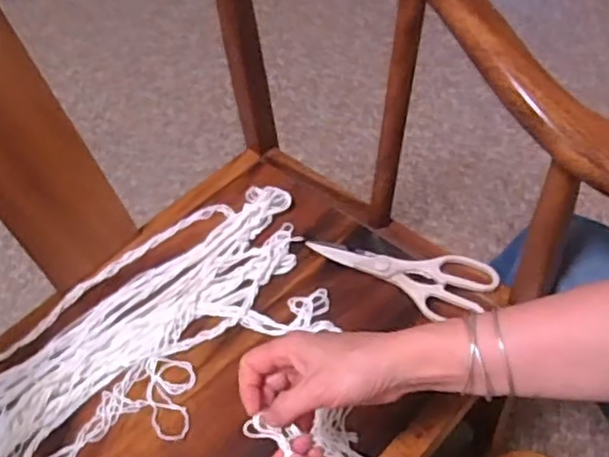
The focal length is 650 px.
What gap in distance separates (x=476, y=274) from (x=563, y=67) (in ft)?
3.396

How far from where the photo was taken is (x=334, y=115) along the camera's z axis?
5.098 feet

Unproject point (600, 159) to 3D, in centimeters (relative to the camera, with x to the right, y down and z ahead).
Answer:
(21.3, -4.9, 46.6)

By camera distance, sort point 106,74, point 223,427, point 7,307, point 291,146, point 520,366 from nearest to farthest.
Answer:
point 520,366
point 223,427
point 7,307
point 291,146
point 106,74

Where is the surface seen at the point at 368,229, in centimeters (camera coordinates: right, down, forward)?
(7.5, 0.2, 75.4)

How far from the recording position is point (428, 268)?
0.693 m

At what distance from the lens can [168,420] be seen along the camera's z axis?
621 mm

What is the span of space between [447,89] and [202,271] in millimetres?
999

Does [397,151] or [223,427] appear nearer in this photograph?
[223,427]

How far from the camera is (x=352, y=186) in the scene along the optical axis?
1.397m

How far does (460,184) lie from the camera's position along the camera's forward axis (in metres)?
1.356

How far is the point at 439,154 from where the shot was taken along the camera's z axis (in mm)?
1429

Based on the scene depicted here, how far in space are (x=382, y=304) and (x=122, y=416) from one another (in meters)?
0.282

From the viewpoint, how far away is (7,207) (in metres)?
0.668

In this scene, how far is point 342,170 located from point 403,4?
2.815 ft

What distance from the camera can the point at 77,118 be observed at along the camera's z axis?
1597mm

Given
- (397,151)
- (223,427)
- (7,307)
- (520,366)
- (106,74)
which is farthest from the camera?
(106,74)

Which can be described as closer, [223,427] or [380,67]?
[223,427]

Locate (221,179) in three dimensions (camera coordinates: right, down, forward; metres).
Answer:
(-0.103, -0.060, 0.829)

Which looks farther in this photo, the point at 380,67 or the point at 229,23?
the point at 380,67

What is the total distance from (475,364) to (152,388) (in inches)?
13.69

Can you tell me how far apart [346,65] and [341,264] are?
3.374 feet

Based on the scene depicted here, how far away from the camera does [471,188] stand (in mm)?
1347
